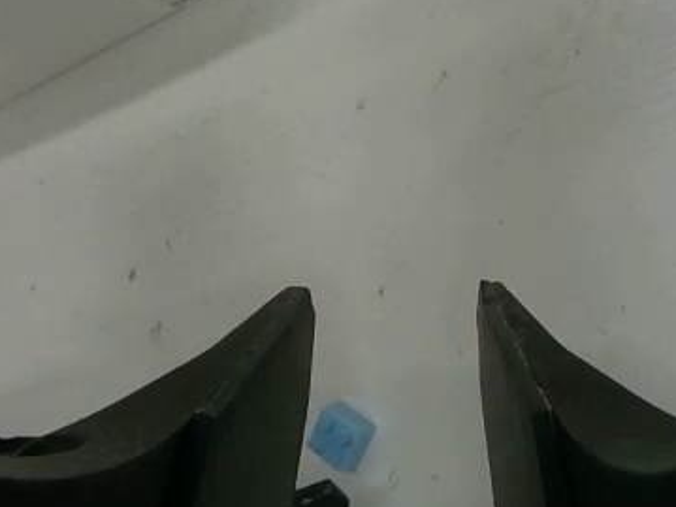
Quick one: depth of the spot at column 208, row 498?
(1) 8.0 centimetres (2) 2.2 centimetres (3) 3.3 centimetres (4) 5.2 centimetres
(1)
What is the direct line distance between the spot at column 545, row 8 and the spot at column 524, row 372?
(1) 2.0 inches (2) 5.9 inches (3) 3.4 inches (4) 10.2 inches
(2)
